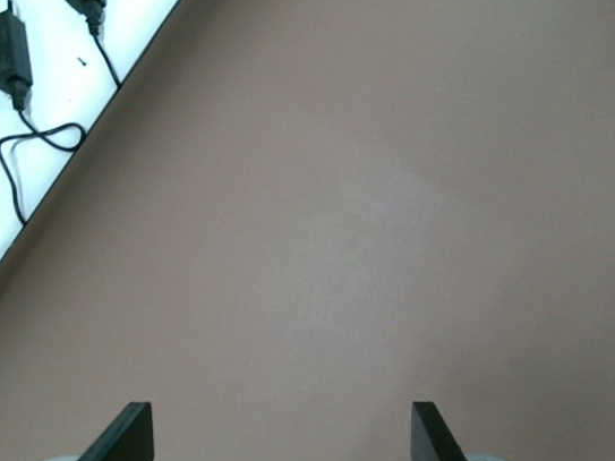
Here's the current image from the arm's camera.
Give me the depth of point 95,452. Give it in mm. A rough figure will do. 116 millimeters
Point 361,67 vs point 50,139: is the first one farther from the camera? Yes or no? No
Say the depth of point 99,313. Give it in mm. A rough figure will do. 518 millimeters
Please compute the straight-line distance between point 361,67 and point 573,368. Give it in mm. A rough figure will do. 378 millimeters
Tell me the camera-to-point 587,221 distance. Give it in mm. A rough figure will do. 419 millimeters
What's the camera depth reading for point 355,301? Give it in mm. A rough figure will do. 453 millimeters
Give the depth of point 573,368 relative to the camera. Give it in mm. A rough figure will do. 396 millimeters
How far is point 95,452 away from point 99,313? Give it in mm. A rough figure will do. 446 millimeters
